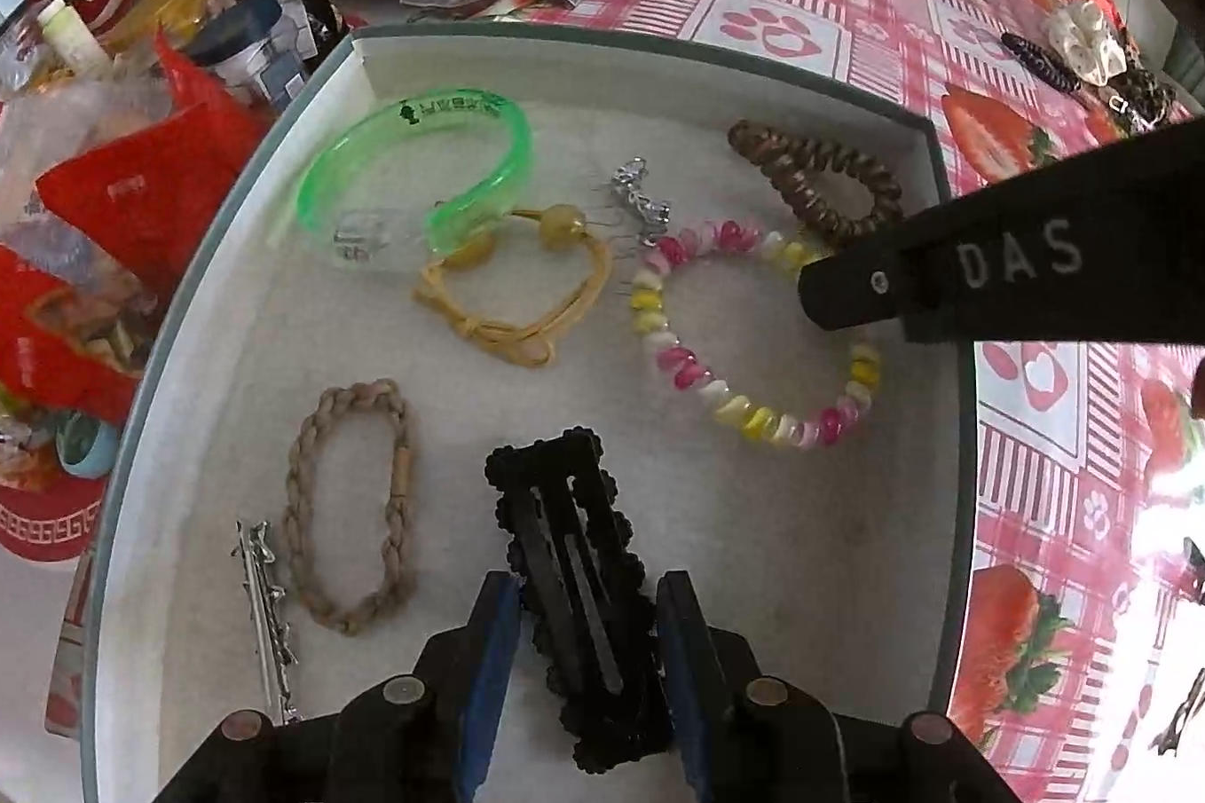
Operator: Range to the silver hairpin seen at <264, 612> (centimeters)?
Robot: around 12.3 centimeters
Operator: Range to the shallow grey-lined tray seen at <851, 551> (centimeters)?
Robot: around 13.2 centimeters
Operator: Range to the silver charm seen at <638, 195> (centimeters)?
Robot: around 15.4 centimeters
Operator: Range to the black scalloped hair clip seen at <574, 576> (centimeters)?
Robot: around 12.3 centimeters
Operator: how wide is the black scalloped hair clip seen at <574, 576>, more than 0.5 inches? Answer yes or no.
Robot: yes
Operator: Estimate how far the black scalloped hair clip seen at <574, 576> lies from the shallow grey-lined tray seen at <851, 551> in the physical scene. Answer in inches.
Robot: around 2.9 inches
